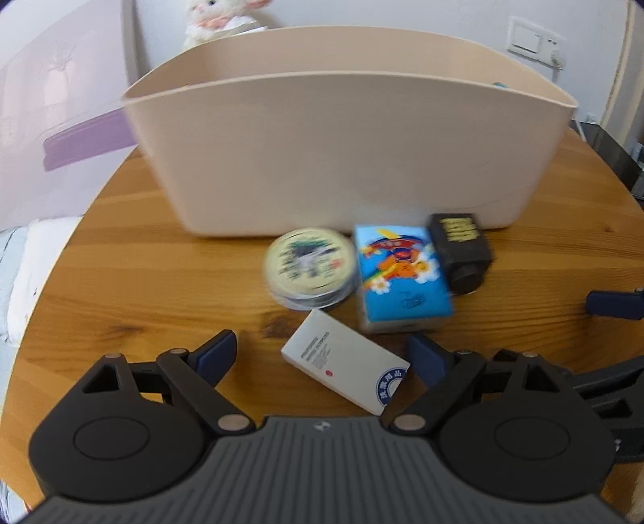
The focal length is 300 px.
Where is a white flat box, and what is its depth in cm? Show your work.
Pixel: (341, 360)
Opposite edges: (328, 388), (360, 333)
Apparent size = sqrt((360 - 328)^2 + (388 - 333)^2) = 64 px
True size ≈ 3.1 cm
Distance from the camera = focal length * true size / apparent size = 300 * 3.1 / 64 = 14.5 cm
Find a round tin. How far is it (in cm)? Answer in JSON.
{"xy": [309, 266], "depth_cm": 17.0}
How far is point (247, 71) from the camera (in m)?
0.26
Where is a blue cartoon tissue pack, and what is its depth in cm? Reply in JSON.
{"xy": [402, 278], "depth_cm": 15.7}
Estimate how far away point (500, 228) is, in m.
0.20
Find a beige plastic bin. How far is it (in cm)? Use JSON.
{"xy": [345, 141], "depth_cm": 13.5}
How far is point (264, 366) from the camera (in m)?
0.15
